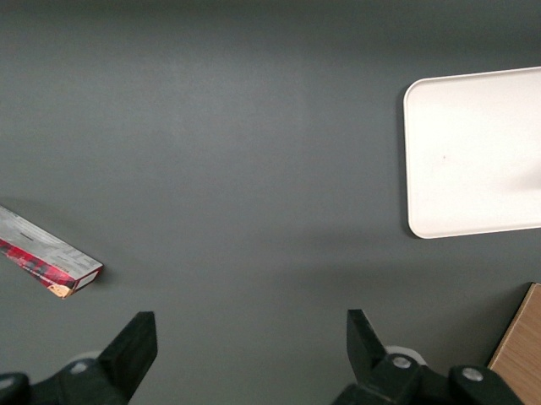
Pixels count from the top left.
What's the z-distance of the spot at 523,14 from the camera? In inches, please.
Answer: ~20.2 inches.
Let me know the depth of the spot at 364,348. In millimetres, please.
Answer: ~115 millimetres.
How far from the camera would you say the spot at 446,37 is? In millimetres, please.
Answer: ~520 millimetres.
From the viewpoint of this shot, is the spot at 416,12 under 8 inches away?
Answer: No.
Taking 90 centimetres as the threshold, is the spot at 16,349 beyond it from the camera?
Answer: No.
